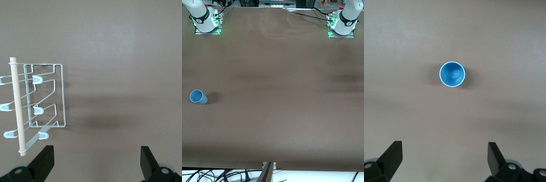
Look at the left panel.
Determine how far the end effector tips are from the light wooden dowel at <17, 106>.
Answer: 28.5 centimeters in a straight line.
